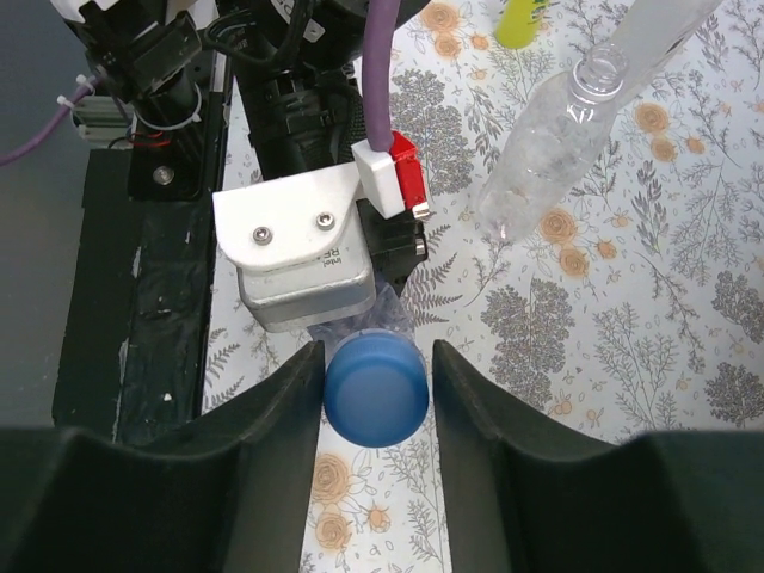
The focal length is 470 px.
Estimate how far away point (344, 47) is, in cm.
17.4
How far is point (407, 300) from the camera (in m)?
0.442
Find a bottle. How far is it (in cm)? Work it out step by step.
Location: (558, 137)
Edge pixels: (518, 117), (590, 166)
Size in pixels = sqrt((590 - 518)^2 + (166 - 117)^2) = 87 px
Physical size: about 6.3 cm
Distance = focal length * physical size / size in pixels = 470 * 6.3 / 87 = 34.0 cm
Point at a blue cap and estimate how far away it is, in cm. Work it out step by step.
Location: (375, 393)
Edge pixels: (376, 331), (376, 447)
Size in pixels = 447 - 331 = 116 px
Physical size: about 3.4 cm
Distance = focal length * physical size / size in pixels = 470 * 3.4 / 116 = 13.8 cm
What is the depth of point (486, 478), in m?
0.069
